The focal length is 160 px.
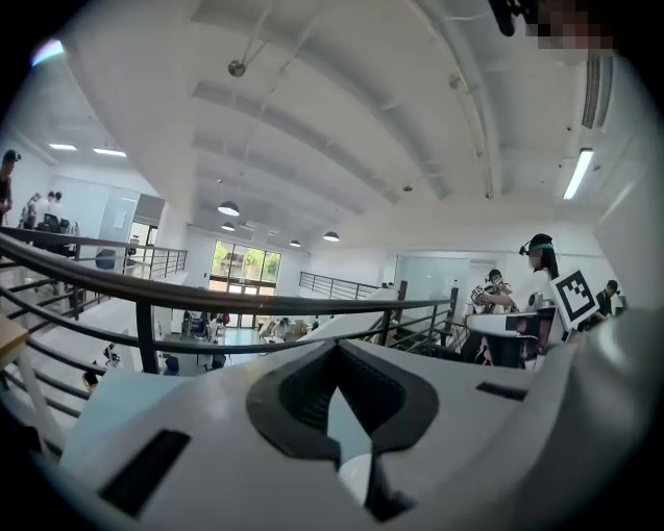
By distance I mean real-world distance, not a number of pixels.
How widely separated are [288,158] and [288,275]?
4.87 meters

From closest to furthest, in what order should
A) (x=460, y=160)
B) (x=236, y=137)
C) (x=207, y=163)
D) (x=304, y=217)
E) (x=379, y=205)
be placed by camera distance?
(x=460, y=160), (x=236, y=137), (x=207, y=163), (x=379, y=205), (x=304, y=217)

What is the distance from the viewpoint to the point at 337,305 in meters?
0.84

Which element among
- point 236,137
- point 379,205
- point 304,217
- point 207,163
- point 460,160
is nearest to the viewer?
point 460,160

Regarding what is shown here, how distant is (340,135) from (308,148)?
780 mm

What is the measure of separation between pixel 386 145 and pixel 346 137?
2.572 ft

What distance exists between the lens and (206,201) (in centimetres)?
483.5

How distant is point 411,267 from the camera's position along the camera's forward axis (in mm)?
5571

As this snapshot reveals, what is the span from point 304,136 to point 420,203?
11.564 ft

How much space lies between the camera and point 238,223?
5.79m

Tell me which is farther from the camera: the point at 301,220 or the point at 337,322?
the point at 301,220

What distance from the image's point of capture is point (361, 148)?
2.78 metres

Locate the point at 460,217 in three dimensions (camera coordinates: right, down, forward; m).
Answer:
(3.195, -1.205, 3.200)

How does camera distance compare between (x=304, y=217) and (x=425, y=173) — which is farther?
(x=304, y=217)

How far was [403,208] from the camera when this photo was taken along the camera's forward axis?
14.519 ft

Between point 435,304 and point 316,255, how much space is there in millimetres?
5601

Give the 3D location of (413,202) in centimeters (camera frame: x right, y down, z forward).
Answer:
(242.3, -188.2, 421.0)

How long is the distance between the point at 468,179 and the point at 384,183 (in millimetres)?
2118

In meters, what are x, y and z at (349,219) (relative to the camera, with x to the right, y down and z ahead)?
(0.686, -1.801, 5.942)

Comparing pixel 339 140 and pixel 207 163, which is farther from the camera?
pixel 207 163

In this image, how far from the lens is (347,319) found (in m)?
2.85

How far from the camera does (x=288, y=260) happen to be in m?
6.98

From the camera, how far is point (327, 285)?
20.295ft
